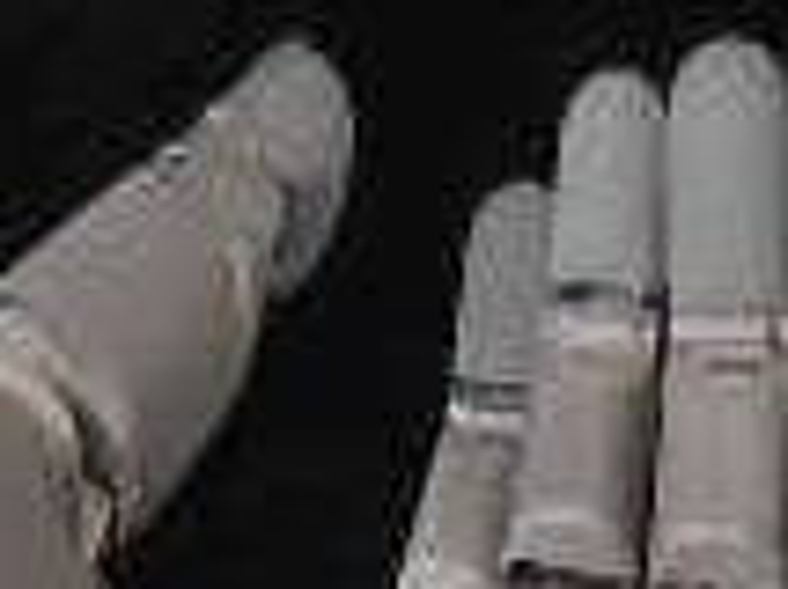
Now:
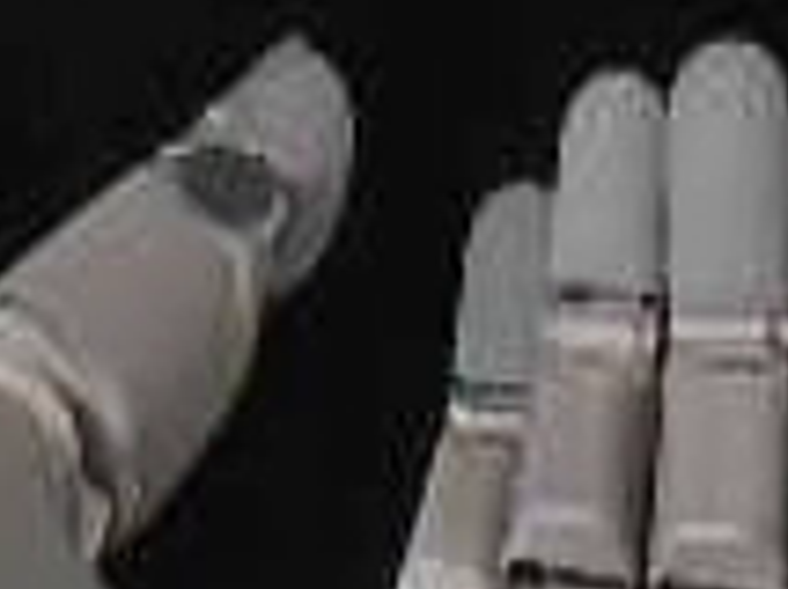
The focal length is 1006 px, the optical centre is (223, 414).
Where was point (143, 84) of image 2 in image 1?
[147, 81]
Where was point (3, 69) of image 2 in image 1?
[12, 54]
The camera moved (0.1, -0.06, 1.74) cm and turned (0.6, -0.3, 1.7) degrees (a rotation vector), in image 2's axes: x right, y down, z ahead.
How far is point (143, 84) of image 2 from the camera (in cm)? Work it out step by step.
Match in image 1: (147, 81)
Lens distortion: too large to triangulate
Estimated depth ≈ 76.3 cm
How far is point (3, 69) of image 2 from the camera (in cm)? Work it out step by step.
Match in image 1: (12, 54)
Lens distortion: too large to triangulate
Estimated depth ≈ 79.4 cm
